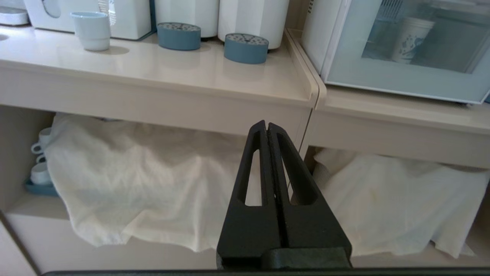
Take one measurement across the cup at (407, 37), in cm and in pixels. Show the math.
True span ≈ 6.3 cm
Edge pixels: (398, 32), (420, 45)
Apparent span = √((420 − 398)² + (45 − 32)²) = 26 px
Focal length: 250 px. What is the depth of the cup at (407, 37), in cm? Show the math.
Depth = focal length × true span ÷ apparent span = 250 × 6.3 ÷ 26 = 60.6 cm
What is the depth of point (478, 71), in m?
0.539
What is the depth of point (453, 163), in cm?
57.1
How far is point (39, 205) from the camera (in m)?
0.791
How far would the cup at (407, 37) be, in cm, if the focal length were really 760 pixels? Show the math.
Depth = focal length × true span ÷ apparent span = 760 × 6.3 ÷ 26 = 184.2 cm
